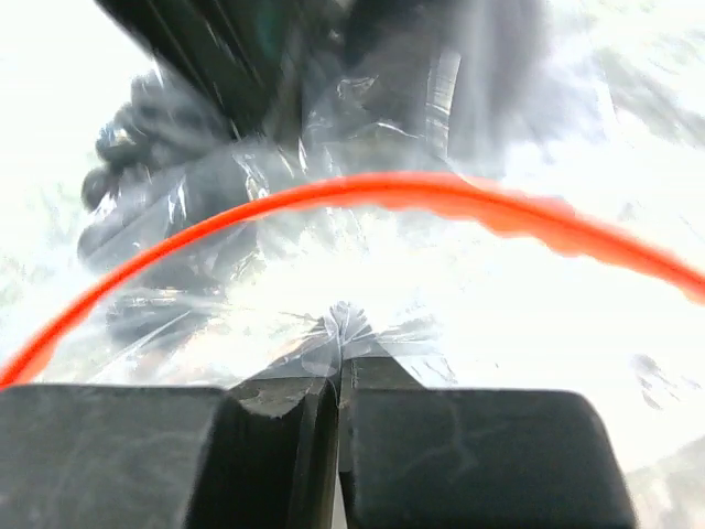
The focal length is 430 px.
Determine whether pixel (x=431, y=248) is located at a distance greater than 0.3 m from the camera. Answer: no
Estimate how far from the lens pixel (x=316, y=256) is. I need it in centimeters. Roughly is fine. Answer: 17 cm
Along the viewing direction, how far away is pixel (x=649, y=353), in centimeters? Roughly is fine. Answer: 14 cm
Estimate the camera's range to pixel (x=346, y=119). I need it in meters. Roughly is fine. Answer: 0.18 m
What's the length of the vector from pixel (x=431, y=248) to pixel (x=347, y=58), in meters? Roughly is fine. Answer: 0.09 m
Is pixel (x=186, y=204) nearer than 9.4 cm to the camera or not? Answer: no
